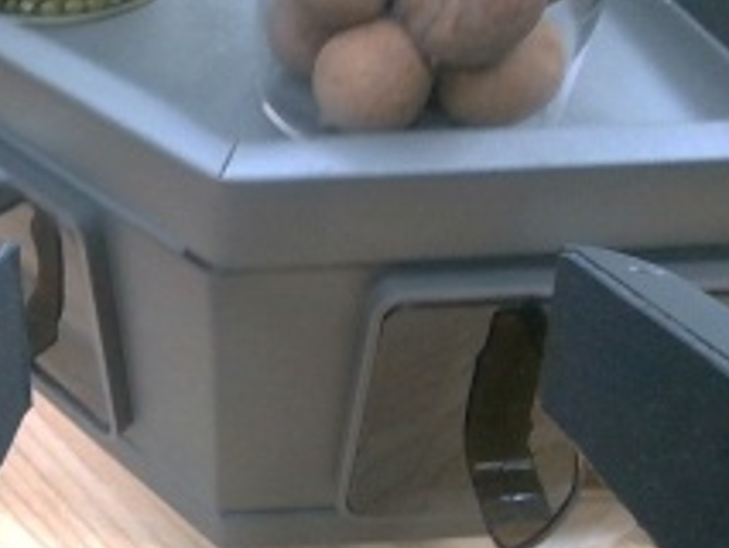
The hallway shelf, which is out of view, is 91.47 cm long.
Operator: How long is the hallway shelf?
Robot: The hallway shelf is 91.47 cm long.
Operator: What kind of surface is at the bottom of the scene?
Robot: A light wood-grain surface
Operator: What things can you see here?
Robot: There is a grey box-like stand with framed panels on its sides, a clear container of round brown objects, part of a green textured item, and dark gripper fingers at the edges.
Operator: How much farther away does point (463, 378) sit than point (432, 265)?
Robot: approx. 2.2 cm
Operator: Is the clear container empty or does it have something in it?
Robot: It has several round brown objects in it.
